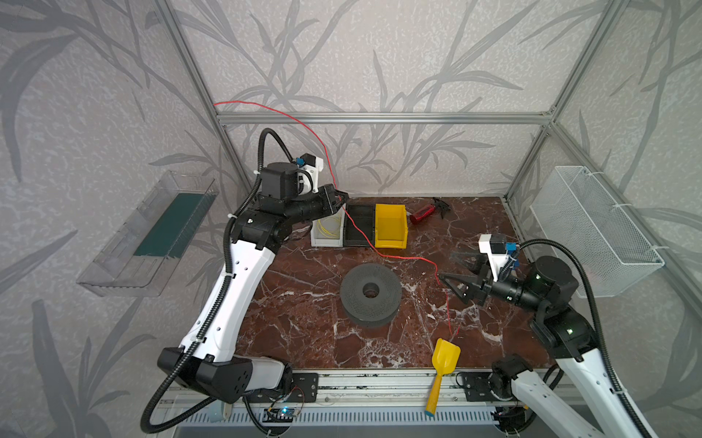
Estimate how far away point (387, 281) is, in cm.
89.5
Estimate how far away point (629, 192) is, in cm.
71.0
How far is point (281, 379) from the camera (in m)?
0.649
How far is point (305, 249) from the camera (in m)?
1.057
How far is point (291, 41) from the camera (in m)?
0.801
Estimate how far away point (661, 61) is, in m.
0.637
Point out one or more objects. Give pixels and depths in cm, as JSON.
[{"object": "grey cable spool", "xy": [358, 308], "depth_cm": 83.7}, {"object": "red black spray bottle", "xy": [420, 213], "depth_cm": 112.6}]
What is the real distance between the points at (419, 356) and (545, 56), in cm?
100.4
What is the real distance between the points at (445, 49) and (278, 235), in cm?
75.8
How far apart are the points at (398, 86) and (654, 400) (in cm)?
109.3
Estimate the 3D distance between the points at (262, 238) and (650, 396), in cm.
98.1
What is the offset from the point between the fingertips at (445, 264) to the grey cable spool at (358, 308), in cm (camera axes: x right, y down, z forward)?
-20.8, 17.3, 22.2
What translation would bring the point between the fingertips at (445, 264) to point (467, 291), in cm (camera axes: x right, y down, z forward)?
2.8, 4.4, -6.2
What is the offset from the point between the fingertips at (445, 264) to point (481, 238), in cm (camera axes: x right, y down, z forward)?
4.8, -6.5, -8.1
